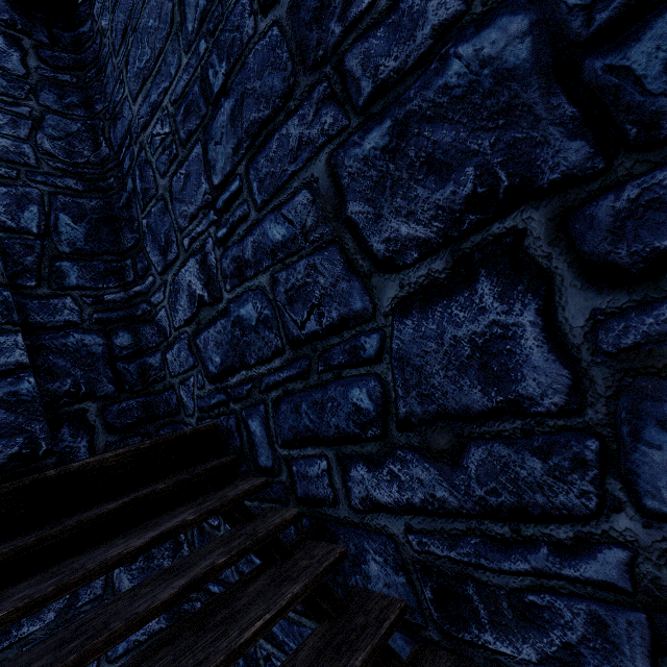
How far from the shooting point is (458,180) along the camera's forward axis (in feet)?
4.93

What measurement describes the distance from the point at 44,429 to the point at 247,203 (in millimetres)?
2909

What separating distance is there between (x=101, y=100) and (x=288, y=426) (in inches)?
197

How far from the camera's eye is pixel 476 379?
1525mm

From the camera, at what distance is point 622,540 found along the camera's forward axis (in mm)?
1227

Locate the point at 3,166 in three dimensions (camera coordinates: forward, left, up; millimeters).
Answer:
(3705, 3665, 1858)

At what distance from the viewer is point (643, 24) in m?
1.08

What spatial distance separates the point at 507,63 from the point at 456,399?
1.43 m

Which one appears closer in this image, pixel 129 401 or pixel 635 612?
pixel 635 612

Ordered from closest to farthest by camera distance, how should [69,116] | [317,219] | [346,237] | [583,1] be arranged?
[583,1]
[346,237]
[317,219]
[69,116]

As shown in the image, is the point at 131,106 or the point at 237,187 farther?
the point at 131,106

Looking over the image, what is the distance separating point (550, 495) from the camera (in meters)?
1.37

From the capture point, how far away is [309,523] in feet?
7.87

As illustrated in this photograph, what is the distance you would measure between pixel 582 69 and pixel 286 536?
3.15 meters

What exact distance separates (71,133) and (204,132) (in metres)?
2.81

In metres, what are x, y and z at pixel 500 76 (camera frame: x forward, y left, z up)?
(1.36, -0.68, 1.04)

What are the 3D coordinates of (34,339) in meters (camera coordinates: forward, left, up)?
(3.48, 3.11, -0.06)

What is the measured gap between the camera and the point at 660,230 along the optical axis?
109 cm

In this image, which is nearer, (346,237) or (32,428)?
(346,237)

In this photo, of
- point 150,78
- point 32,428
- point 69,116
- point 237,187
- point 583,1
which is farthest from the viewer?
point 69,116

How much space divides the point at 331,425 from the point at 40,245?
13.0ft

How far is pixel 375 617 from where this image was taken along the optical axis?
158 cm

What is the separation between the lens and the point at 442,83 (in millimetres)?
1511
